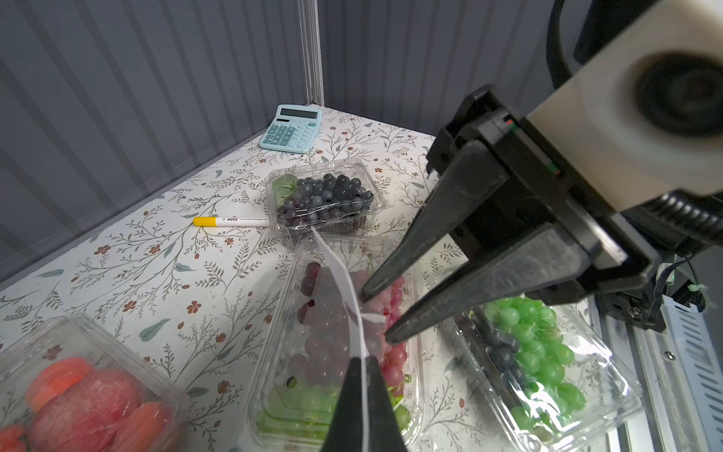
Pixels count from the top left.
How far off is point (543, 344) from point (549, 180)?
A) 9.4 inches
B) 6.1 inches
A

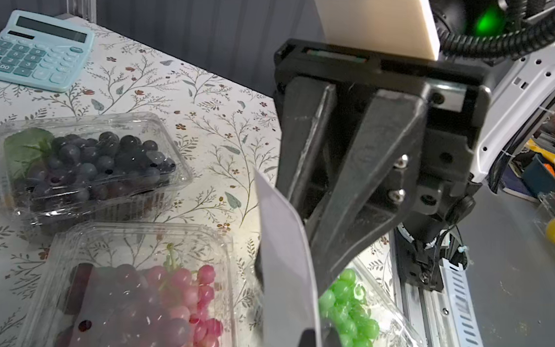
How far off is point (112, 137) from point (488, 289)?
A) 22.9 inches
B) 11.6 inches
A

